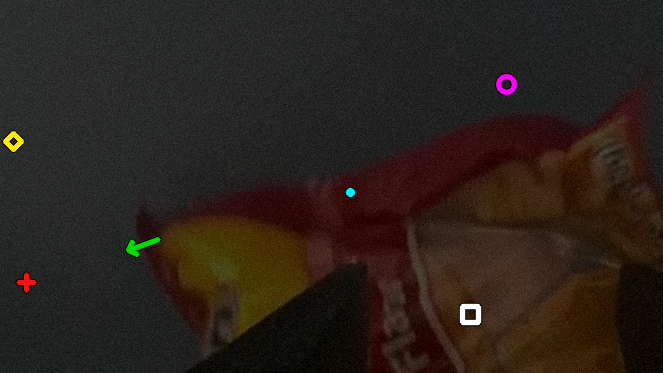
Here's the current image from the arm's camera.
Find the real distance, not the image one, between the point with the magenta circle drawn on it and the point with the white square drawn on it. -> 52 millimeters
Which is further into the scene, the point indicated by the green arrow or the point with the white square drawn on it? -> the point indicated by the green arrow
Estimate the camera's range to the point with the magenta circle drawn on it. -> 138 millimeters
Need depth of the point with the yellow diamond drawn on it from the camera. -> 175 millimeters
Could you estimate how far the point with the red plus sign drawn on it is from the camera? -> 180 millimeters
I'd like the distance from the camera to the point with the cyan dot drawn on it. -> 132 millimeters
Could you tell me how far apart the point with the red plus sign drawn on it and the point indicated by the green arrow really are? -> 29 millimeters
